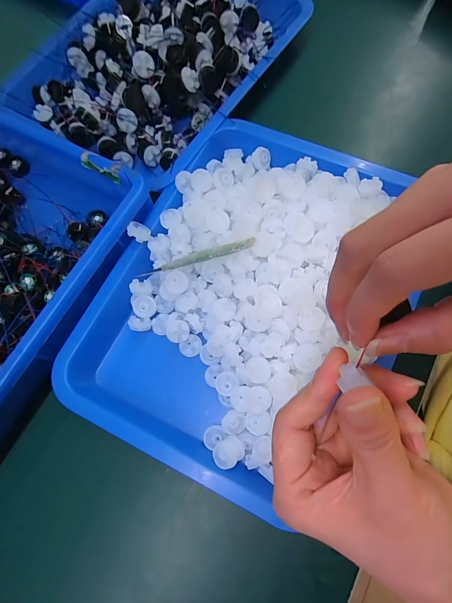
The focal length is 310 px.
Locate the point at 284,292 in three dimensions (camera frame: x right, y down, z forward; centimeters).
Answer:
(4.8, -0.6, 24.8)

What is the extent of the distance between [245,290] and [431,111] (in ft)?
1.038

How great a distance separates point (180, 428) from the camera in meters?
0.267

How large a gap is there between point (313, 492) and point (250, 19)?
49.3cm

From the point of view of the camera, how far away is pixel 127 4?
0.403 metres

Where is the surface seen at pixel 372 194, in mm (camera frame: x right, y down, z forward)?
(136, -97, 287)

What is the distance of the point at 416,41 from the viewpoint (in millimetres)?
404

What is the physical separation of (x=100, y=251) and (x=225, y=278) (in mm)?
111

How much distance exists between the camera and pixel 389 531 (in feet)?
0.336

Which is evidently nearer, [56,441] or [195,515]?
[195,515]

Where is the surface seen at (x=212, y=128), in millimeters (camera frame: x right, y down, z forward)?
(-11, -177, 345)

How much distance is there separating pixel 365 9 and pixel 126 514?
0.640 meters

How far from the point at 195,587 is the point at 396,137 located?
1.578ft

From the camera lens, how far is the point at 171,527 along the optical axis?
24.0 cm

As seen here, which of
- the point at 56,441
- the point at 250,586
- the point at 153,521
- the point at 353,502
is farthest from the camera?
the point at 56,441

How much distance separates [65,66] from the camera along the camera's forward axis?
0.423 m

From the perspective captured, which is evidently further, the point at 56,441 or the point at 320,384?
the point at 56,441

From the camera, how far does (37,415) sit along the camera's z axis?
12.02 inches

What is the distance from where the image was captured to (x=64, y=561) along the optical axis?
0.241 metres

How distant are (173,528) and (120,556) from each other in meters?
0.048

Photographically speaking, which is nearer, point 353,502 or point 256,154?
point 353,502

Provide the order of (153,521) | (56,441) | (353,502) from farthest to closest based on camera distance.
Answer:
(56,441)
(153,521)
(353,502)

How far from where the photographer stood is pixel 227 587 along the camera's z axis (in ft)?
0.710
